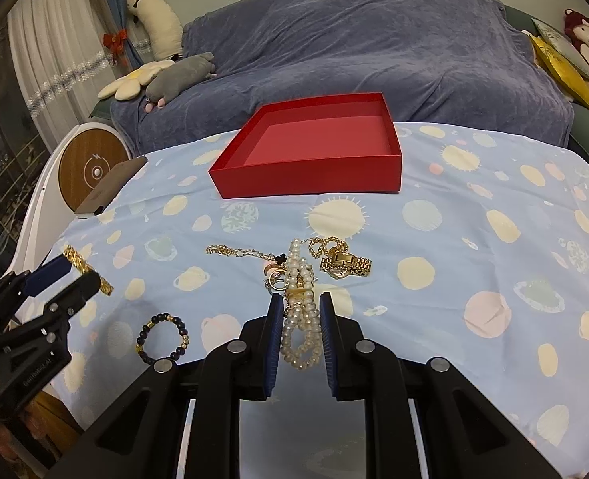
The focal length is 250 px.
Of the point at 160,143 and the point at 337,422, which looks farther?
the point at 160,143

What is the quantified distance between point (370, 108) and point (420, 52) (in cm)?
78.7

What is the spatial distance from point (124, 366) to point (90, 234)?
1.118 feet

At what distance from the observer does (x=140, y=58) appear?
1160 mm

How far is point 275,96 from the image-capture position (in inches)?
31.34

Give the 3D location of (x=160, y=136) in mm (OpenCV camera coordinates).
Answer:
(-655, -499, 996)

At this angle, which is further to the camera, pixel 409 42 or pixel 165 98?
pixel 165 98

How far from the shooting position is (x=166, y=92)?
958 mm

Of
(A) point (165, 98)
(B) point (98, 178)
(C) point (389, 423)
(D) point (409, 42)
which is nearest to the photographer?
(C) point (389, 423)

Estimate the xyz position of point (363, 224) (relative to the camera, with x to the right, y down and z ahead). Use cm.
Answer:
(7.2, -1.5, 25.2)

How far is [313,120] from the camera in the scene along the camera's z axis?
44.5cm

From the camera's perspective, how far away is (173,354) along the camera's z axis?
0.196 metres

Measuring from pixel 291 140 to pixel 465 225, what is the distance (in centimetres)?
31.1

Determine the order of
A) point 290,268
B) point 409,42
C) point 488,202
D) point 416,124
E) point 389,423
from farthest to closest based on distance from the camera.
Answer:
point 409,42
point 416,124
point 488,202
point 290,268
point 389,423

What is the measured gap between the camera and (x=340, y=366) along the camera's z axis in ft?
0.222

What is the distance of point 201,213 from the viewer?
1.068 feet

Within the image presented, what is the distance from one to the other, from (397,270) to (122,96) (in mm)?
1471

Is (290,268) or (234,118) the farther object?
(234,118)

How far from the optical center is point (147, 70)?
0.964 meters

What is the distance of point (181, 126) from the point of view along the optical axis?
947mm

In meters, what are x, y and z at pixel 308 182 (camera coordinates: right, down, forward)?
(0.017, -0.068, 0.287)

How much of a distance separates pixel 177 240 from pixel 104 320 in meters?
0.153

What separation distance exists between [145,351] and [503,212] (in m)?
0.428
